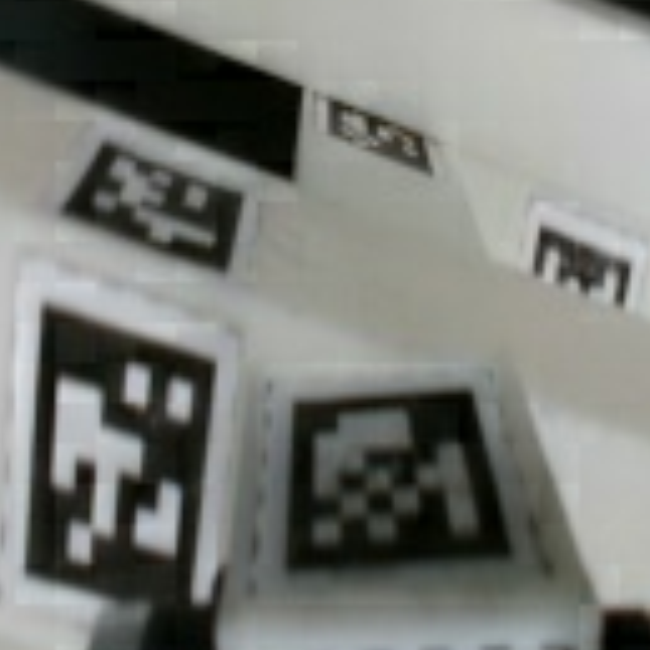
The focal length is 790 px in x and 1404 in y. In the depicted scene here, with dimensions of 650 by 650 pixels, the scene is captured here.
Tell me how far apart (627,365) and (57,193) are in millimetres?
76

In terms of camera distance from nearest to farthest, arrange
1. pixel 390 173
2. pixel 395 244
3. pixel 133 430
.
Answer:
1. pixel 133 430
2. pixel 395 244
3. pixel 390 173

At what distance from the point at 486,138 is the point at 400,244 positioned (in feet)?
0.18

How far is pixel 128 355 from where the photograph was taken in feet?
0.31

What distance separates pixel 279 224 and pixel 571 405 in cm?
4.1

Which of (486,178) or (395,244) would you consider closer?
(395,244)

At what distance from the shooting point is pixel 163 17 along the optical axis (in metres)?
0.16

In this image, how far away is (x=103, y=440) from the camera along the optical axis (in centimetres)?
9.6

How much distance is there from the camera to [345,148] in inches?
5.71

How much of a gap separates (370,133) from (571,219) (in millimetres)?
45

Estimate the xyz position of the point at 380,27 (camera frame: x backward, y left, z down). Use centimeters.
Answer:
(-16.0, -1.1, -3.4)

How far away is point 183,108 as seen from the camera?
185 millimetres

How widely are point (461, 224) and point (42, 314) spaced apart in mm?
70

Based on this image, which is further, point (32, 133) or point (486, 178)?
point (486, 178)

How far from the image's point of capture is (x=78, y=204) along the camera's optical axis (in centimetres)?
9.7

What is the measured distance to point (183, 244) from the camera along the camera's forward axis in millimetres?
98

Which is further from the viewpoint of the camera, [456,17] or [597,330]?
[456,17]

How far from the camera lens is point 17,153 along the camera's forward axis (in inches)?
3.96

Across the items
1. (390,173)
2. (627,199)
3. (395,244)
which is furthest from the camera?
(627,199)

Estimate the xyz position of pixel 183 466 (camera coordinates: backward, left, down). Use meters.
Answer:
(-0.097, 0.017, 0.009)

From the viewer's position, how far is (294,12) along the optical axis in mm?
159

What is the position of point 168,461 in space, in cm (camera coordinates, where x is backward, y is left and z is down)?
(-9.7, 1.9, 0.9)
